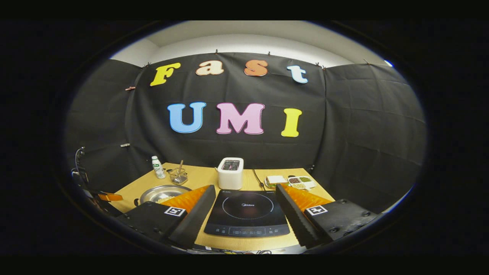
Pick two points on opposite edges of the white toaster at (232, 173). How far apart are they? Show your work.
Actual size ~ 11.7 cm
Endpoints: (218, 173), (242, 173)
Size in the image = 242 - 218 = 24 px
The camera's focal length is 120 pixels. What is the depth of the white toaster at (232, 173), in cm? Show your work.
Distance = focal length * actual size / size in the image = 120 * 11.7 / 24 = 58.5 cm
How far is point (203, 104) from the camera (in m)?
0.776
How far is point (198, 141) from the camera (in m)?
0.861
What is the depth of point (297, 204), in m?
0.086
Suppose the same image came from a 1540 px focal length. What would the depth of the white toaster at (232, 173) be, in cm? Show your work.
Distance = focal length * actual size / size in the image = 1540 * 11.7 / 24 = 750.8 cm
